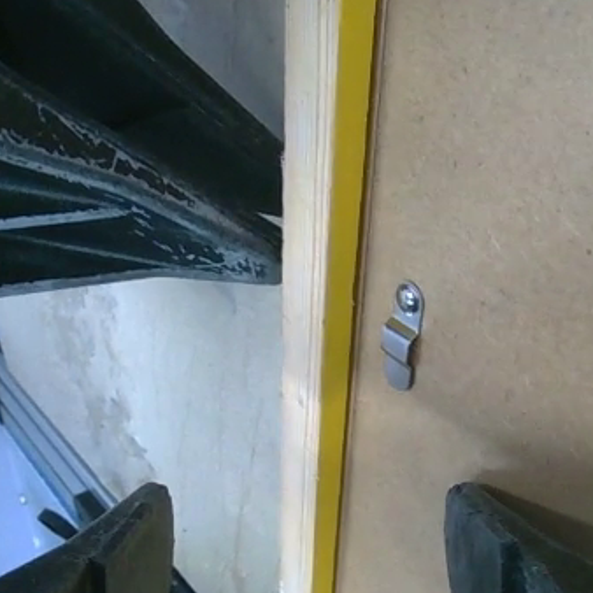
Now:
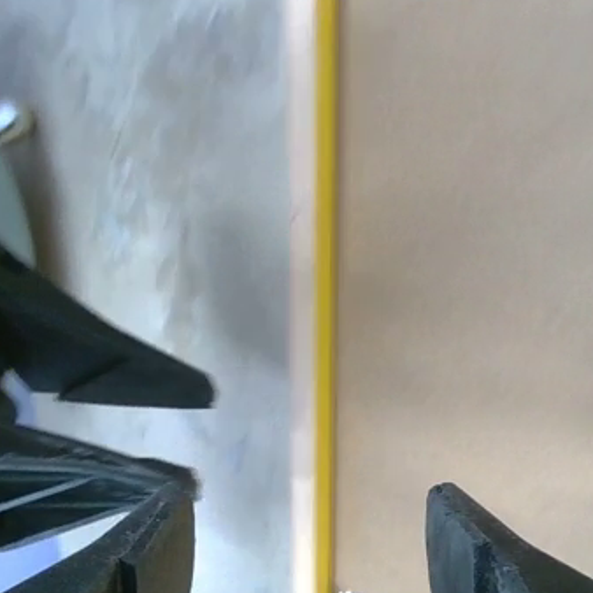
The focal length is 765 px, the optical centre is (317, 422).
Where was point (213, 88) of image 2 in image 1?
out of view
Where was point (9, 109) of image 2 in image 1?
out of view
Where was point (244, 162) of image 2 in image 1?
out of view
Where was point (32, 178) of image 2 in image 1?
out of view
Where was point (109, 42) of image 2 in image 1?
out of view
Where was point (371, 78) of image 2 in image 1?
out of view
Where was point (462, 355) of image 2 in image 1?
out of view
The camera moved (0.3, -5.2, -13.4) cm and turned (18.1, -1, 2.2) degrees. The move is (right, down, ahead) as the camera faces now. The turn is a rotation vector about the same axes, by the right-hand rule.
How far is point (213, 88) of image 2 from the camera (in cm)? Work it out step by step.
Same point in image 1: out of view, so can't triangulate
Depth: about 30.1 cm
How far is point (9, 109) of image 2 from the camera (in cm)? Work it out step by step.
Same point in image 1: out of view, so can't triangulate
Depth: about 46.0 cm
